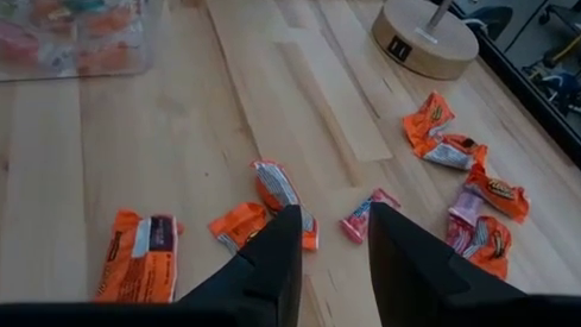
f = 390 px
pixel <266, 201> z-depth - 11.9 inches.
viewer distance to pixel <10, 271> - 9.0 inches.
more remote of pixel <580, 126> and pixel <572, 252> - Pixel <580, 126>.
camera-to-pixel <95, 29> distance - 12.2 inches.
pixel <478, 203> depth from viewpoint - 14.2 inches.
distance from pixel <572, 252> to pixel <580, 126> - 88.2 inches.
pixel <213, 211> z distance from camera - 11.5 inches.
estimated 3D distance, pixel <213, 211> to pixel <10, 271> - 5.1 inches.
